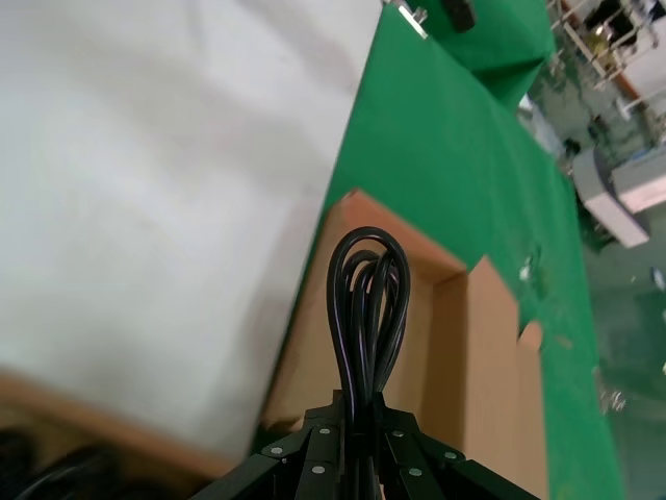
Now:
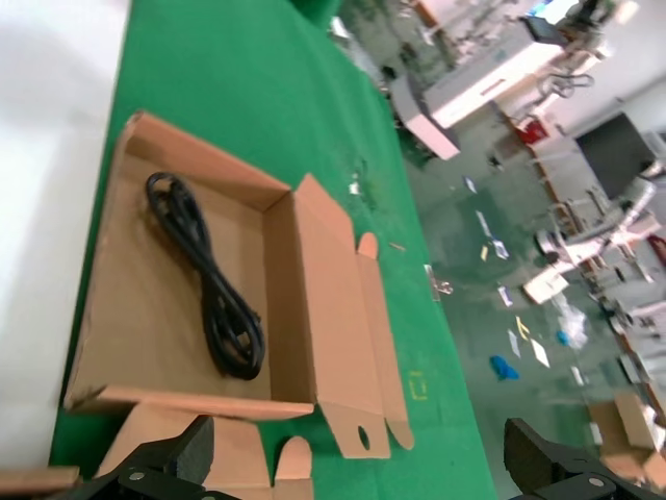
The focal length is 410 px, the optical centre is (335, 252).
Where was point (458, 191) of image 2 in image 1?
[640, 282]
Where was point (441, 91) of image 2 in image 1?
[635, 171]
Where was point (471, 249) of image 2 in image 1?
[649, 355]
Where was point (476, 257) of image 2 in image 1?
[654, 367]
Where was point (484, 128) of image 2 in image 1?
out of view
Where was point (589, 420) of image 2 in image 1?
out of view
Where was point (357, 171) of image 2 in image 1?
[530, 256]
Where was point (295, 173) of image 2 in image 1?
[468, 251]
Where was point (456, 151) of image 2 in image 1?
[644, 239]
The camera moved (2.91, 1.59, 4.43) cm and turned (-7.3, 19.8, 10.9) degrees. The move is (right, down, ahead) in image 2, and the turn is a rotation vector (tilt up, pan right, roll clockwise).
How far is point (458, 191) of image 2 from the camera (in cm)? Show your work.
In image 1: (640, 282)
Lens distortion: small
With the camera's turn undone = (640, 282) rotated by (7.3, -19.8, -10.9) degrees = (456, 192)
Shift in x = 456 − 458 = -2 px, too small to triangulate
Estimated depth ≈ 377.6 cm
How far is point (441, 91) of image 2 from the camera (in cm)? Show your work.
In image 1: (635, 171)
Lens distortion: small
With the camera's turn undone = (635, 171) rotated by (7.3, -19.8, -10.9) degrees = (441, 95)
Shift in y = 95 − 91 = 4 px, too small to triangulate
Estimated depth ≈ 313.2 cm
